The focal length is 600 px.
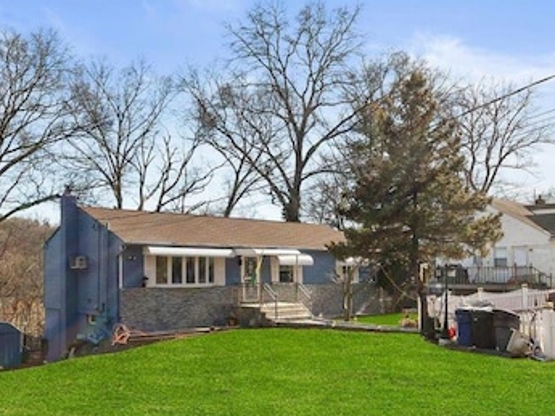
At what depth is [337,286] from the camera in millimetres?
26053

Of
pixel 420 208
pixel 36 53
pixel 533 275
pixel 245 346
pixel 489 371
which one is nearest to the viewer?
pixel 489 371

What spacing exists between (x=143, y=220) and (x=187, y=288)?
329 cm

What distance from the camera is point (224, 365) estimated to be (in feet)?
36.7

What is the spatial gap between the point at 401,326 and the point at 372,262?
5511mm

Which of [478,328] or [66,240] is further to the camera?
[66,240]

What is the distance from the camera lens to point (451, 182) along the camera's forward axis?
19482 mm

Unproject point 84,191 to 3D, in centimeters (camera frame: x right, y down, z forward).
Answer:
(-941, -79, 2864)

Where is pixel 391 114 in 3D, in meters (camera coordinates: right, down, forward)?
(3.53, -2.92, 19.90)

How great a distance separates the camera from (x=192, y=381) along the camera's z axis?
32.2ft

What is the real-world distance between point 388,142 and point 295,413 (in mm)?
13272

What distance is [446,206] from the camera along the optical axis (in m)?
19.6

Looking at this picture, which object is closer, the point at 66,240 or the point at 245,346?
the point at 245,346

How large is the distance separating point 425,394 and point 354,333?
22.4 ft

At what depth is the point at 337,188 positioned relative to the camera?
3754cm

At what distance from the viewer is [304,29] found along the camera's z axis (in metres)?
37.3

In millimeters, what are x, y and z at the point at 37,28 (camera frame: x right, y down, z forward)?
(-9726, -7330, 23877)

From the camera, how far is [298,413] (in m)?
7.78

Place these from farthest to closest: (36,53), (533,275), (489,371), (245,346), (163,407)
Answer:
(533,275), (36,53), (245,346), (489,371), (163,407)

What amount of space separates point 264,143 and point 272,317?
59.5 feet

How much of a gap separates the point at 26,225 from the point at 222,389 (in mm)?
28021

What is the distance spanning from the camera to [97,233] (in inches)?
821

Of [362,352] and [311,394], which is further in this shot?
[362,352]
